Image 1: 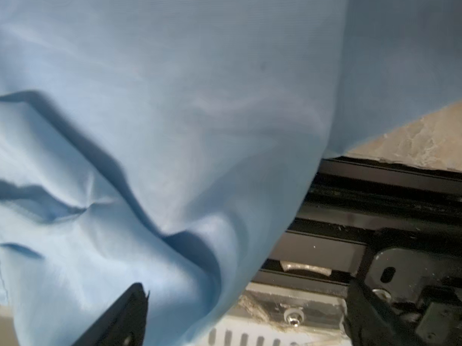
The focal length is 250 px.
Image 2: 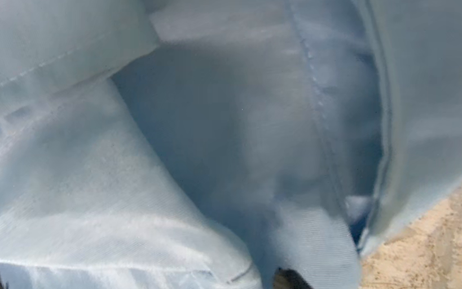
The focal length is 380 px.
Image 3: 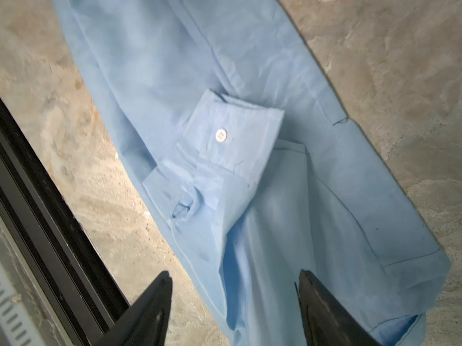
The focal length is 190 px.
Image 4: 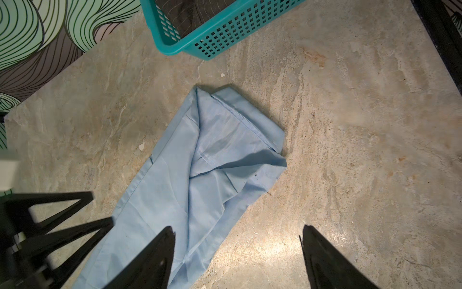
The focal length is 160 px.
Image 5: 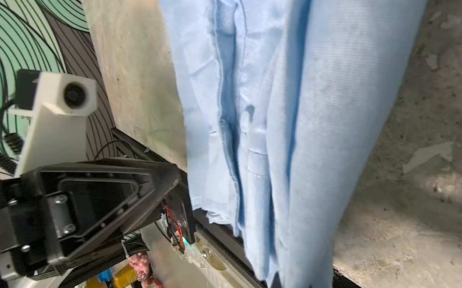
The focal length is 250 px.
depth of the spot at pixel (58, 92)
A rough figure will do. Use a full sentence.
The photo places the spot at pixel (58, 92) at a depth of 0.23 m.
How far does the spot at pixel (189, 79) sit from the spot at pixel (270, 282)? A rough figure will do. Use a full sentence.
A string stretched from the spot at pixel (270, 282) to the spot at pixel (189, 79) would measure 0.15 m.
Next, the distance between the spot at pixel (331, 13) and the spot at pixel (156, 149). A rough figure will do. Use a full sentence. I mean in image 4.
Measured in 3D, the distance from the spot at pixel (331, 13) to the spot at pixel (156, 149) is 0.41 m.
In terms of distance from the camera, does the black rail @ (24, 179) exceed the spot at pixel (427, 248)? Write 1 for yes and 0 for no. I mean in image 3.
1
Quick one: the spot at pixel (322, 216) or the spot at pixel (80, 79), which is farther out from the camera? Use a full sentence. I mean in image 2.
Of the spot at pixel (80, 79) and the spot at pixel (322, 216), the camera is farther from the spot at pixel (322, 216).
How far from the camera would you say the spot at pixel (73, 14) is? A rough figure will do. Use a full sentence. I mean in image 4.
The depth of the spot at pixel (73, 14) is 0.39 m.
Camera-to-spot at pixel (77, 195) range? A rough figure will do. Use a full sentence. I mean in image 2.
Along the camera's viewing axis, the spot at pixel (77, 195) is 0.10 m out.
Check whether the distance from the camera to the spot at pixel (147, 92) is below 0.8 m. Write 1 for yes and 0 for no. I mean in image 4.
1
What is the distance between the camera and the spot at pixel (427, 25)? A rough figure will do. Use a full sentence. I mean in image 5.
The spot at pixel (427, 25) has a depth from the camera of 0.07 m.
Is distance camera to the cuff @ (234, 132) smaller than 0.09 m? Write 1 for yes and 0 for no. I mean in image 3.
0
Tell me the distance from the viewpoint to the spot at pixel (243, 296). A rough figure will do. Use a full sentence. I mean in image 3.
Measured from the camera, the spot at pixel (243, 296) is 0.14 m away.
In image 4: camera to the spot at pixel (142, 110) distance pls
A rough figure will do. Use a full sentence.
The estimated depth of the spot at pixel (142, 110) from the camera is 0.39 m.
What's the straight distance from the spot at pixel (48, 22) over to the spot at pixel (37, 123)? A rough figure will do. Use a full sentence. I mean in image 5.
The segment joining the spot at pixel (48, 22) and the spot at pixel (37, 123) has a length of 0.46 m.
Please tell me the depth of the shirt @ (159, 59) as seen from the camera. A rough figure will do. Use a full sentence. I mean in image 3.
The range from the camera to the shirt @ (159, 59) is 0.22 m.
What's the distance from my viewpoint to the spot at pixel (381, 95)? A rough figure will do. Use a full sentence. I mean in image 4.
The camera sees the spot at pixel (381, 95) at a depth of 0.25 m.
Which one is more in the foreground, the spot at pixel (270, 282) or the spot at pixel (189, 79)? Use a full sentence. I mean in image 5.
Of the two, the spot at pixel (270, 282) and the spot at pixel (189, 79), the one nearest the camera is the spot at pixel (270, 282).
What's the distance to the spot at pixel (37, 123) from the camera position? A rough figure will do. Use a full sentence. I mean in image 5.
The camera sees the spot at pixel (37, 123) at a depth of 0.23 m.
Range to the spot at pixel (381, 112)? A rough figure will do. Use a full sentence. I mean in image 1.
The spot at pixel (381, 112) has a depth from the camera of 0.11 m.
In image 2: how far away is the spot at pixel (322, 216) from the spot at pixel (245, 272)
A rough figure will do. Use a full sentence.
The 3D distance between the spot at pixel (245, 272) and the spot at pixel (322, 216) comes to 0.03 m.
